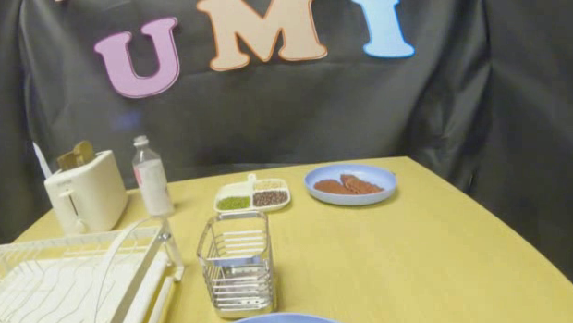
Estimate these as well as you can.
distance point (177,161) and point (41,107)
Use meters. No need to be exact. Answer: approx. 0.65 m
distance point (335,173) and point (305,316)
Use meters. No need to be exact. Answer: approx. 0.52 m
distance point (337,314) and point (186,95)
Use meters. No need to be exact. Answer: approx. 0.87 m
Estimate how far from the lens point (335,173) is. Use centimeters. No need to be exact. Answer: approx. 76 cm
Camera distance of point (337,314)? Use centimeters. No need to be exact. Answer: approx. 32 cm
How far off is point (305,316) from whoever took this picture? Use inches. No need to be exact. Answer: approx. 11 in
